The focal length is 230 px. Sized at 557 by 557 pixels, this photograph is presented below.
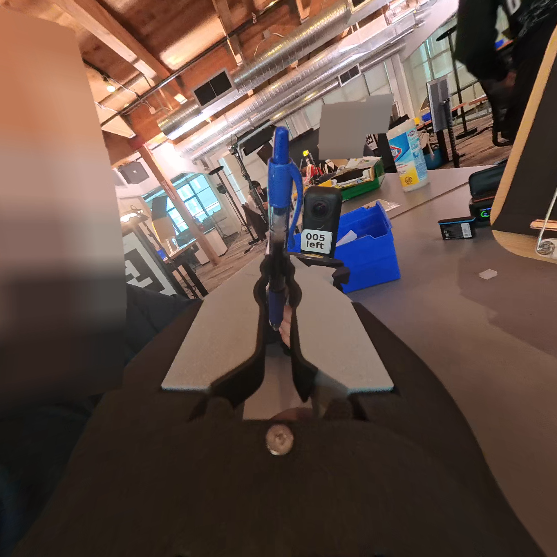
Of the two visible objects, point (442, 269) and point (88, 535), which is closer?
point (88, 535)

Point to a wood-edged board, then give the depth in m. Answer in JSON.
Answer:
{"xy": [527, 150], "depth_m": 0.228}

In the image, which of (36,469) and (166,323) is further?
(166,323)

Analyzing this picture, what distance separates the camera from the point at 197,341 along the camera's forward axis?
0.077 meters

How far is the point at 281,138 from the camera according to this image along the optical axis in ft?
0.299

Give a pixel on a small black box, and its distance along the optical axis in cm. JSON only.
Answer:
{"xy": [456, 229], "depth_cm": 42.9}

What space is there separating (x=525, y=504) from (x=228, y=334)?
226 mm

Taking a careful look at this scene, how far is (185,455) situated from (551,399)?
0.280 meters

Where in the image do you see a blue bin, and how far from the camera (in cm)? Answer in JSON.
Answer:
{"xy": [370, 256], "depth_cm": 40.4}

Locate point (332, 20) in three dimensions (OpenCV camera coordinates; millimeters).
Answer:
(829, -3938, 3563)

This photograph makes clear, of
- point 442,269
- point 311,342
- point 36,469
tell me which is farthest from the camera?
point 442,269

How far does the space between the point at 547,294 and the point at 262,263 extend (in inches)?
13.53

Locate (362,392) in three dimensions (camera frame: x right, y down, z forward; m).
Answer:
(0.023, 0.031, 0.063)

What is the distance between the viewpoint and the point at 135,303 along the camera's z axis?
1.357 ft

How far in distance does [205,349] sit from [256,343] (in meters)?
0.016

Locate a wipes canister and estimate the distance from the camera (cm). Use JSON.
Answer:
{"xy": [410, 156], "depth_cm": 76.7}

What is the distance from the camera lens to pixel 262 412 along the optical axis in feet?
1.012

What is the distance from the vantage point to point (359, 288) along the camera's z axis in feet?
1.447

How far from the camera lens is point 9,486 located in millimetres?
226

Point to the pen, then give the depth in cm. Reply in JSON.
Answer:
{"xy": [280, 180], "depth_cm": 10.0}

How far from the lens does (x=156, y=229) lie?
2294 mm

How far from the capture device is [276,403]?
0.310 meters
